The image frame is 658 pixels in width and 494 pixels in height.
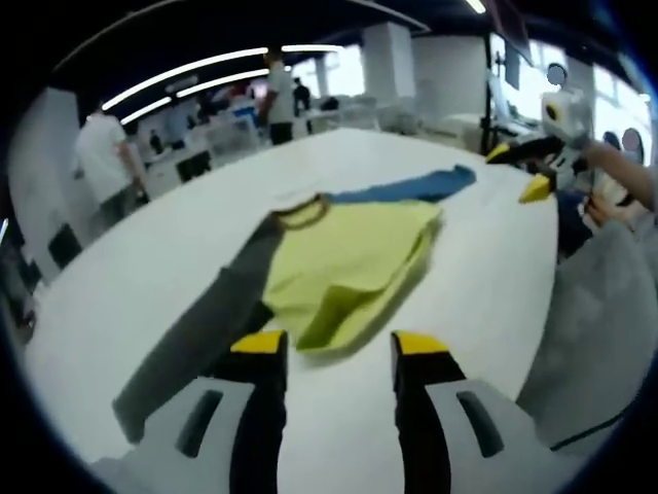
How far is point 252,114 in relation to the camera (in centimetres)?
196.4

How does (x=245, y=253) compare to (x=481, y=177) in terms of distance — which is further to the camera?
(x=481, y=177)

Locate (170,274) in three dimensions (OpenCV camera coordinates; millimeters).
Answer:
(-322, 61, 325)

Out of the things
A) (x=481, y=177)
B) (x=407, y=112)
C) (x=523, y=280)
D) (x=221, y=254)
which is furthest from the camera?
(x=407, y=112)

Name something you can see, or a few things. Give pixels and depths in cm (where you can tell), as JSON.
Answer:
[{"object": "blue sleeve", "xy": [411, 188], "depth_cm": 47.3}, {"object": "brown collar", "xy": [299, 210], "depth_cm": 43.0}, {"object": "grey sleeve", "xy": [195, 330], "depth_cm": 22.9}, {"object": "white table", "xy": [113, 278]}]

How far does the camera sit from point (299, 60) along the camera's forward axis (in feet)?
14.573

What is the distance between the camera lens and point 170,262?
35.3cm

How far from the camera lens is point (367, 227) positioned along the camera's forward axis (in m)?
0.375

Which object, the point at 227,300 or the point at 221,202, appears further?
the point at 221,202

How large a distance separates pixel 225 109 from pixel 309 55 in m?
2.650

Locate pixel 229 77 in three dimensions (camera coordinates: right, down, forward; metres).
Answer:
(-2.751, -4.166, 3.861)

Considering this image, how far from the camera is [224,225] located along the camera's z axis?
0.440m

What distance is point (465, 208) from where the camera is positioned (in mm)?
404

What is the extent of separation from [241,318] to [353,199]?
0.322 metres

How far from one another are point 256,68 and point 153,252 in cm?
602.5

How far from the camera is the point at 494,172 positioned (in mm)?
560

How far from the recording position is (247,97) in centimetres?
424.8

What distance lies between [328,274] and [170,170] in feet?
7.213
